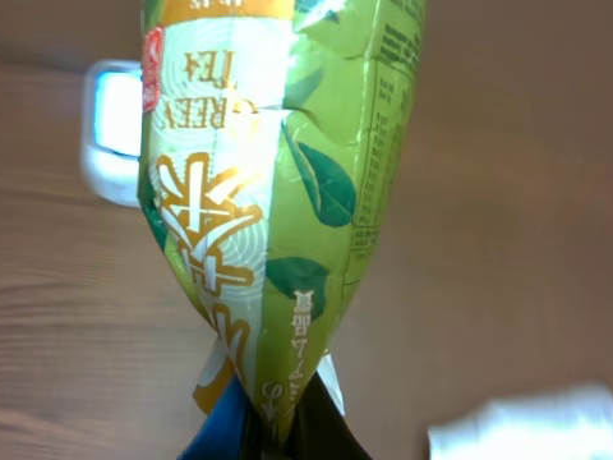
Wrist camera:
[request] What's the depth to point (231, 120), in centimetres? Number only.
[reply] 6.9
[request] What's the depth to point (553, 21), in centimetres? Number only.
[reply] 49.5
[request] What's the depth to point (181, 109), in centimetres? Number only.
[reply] 7.1
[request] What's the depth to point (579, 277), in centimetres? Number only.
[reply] 50.1
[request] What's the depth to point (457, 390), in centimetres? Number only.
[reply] 42.8
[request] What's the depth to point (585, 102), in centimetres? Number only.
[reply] 54.0
